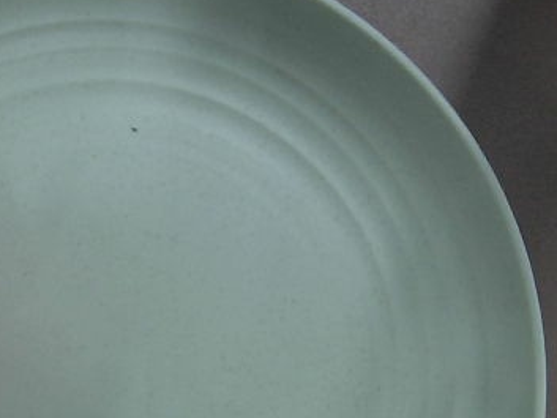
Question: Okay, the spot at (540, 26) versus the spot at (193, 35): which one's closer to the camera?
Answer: the spot at (193, 35)

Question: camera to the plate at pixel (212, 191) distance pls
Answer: approximately 8.2 in

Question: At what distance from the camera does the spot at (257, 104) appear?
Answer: approximately 8.2 in

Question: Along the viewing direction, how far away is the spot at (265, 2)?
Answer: approximately 7.7 in

